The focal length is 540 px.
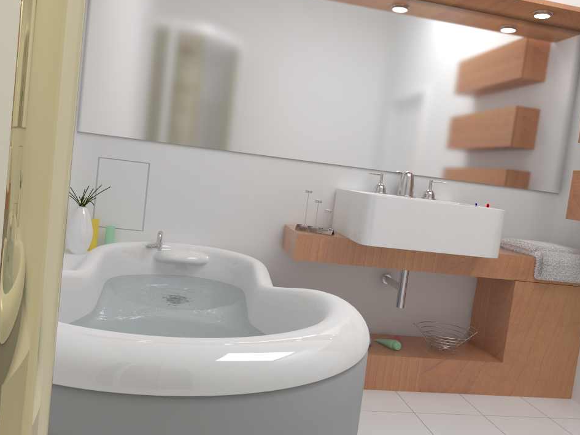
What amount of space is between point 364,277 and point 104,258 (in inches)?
52.8

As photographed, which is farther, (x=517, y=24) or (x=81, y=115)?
(x=517, y=24)

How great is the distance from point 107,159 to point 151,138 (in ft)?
0.76

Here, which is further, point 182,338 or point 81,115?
point 81,115

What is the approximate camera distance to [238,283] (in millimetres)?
2461

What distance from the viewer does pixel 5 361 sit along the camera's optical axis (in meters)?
0.17

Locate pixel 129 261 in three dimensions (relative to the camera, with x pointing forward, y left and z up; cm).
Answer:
(246, 72, -20)

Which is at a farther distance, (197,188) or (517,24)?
(517,24)

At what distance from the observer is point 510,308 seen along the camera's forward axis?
8.72ft

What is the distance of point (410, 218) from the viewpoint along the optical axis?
2318 millimetres

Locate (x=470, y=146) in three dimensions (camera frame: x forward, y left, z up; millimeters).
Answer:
(2907, -968, 382)

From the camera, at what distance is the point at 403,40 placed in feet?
9.14

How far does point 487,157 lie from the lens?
2.93 m

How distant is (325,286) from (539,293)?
3.50 ft

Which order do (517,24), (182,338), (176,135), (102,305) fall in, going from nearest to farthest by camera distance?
(182,338), (102,305), (176,135), (517,24)

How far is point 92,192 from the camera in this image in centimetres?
261

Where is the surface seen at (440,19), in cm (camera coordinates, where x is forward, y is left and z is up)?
(281, -78, 102)

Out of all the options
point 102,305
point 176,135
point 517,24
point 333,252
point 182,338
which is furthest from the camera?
point 517,24

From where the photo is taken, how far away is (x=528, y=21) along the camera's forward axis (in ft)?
9.46

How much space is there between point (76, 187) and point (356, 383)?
190 cm

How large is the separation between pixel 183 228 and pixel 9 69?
8.40ft

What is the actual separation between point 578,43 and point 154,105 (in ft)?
7.50

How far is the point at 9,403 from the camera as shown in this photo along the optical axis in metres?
0.18
